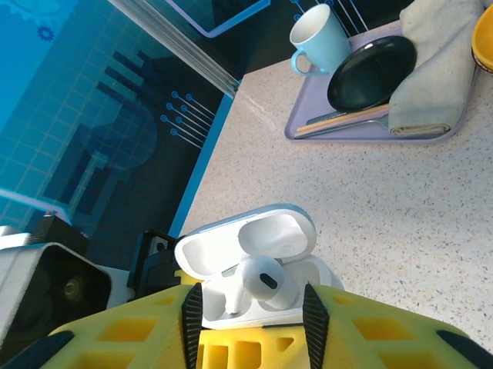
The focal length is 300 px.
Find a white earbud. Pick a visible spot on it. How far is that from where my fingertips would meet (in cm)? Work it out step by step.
Where the fingertips would meet: pixel (252, 299), depth ≈ 9.3 cm
White earbud: pixel (259, 277), depth ≈ 11.4 cm
Ahead = object depth - fingertip depth = 11.4 - 9.3 = 2.1 cm
Right of the fingertips ≈ 0.3 cm
Down from the fingertips ≈ -0.1 cm
Straight-line distance = √(ahead² + right² + down²) = √(2.1² + 0.3² + (-0.1)²) = 2.1 cm
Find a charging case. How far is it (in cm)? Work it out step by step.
Pixel: (280, 232)
Opposite edges: (236, 216), (280, 324)
Apparent size = √((280 - 236)² + (324 - 216)²) = 117 px
True size ≈ 4.3 cm
Distance from the camera = focal length · true size / apparent size = 300 · 4.3 / 117 = 11.0 cm
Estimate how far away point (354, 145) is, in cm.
48.7
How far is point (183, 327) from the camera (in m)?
0.073
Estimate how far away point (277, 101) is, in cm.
69.0
